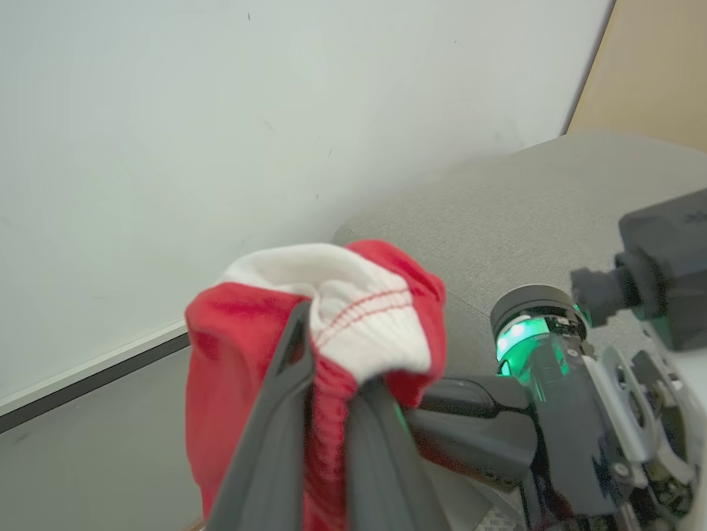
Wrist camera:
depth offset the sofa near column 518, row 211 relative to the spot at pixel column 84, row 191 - 11.1 cm
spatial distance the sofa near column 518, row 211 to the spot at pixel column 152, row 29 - 61.3 cm
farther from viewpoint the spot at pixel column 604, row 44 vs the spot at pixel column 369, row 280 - the spot at pixel column 604, row 44
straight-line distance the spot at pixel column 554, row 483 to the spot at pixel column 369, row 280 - 12.0 cm
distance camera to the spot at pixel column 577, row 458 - 15.0 cm
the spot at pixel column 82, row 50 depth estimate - 47.1 cm
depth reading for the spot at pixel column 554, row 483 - 14.9 cm
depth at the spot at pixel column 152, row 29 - 51.8 cm
